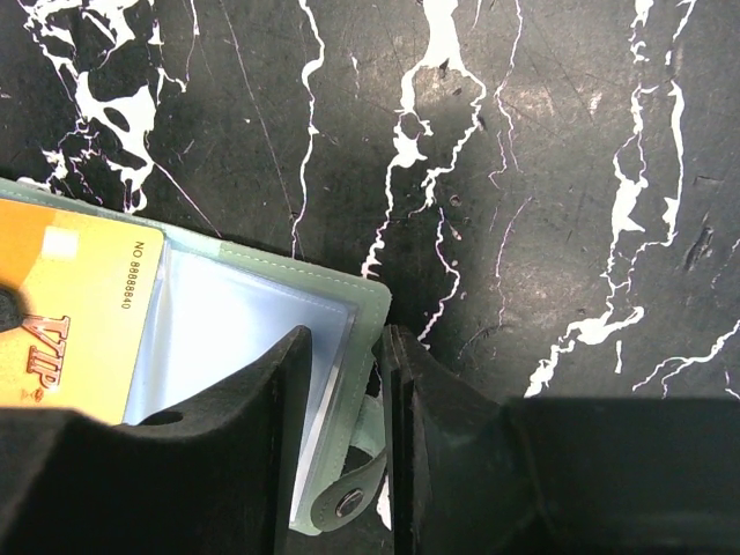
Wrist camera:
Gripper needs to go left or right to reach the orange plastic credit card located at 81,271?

left

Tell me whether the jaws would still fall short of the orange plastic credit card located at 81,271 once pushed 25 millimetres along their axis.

no

